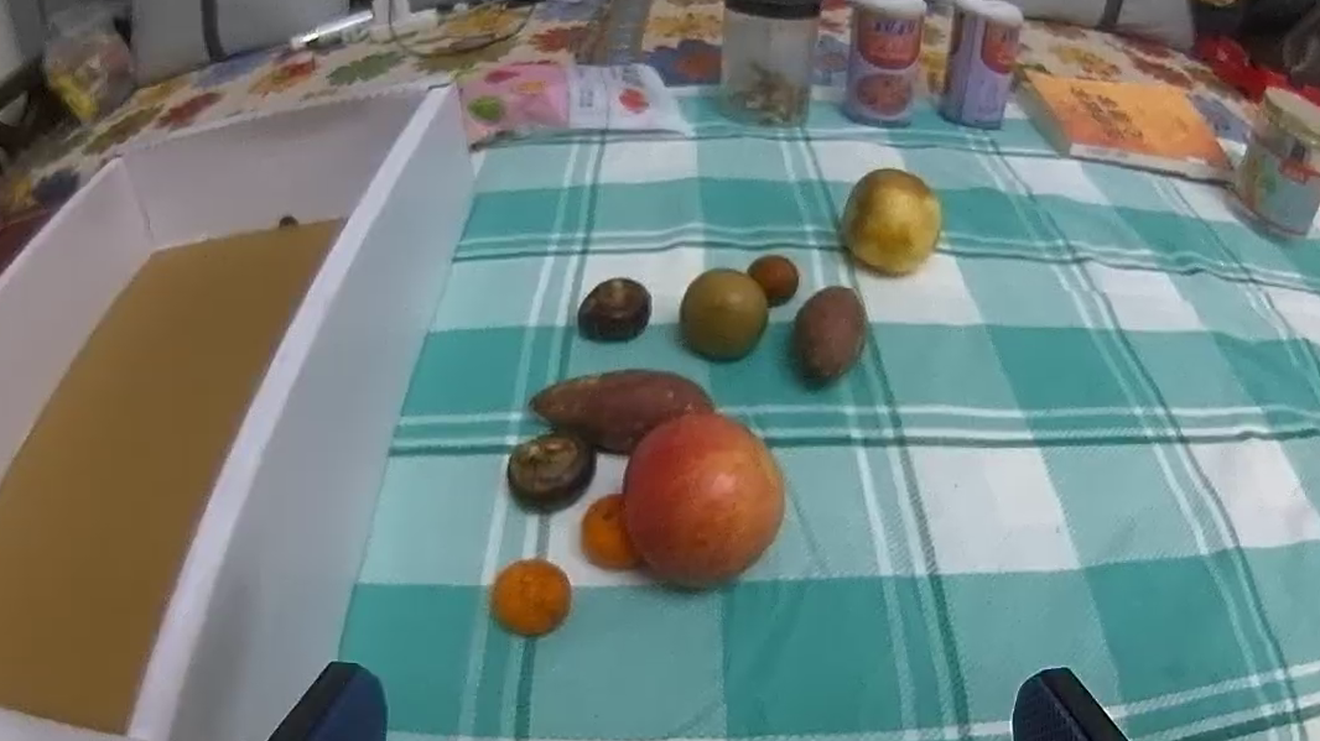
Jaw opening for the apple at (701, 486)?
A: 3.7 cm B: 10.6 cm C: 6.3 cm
C: 6.3 cm
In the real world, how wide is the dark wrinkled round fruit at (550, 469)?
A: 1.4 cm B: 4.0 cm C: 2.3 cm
B: 4.0 cm
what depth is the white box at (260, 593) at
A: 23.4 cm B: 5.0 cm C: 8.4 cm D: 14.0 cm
A: 23.4 cm
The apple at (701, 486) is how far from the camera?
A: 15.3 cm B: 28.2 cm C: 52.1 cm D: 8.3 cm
B: 28.2 cm
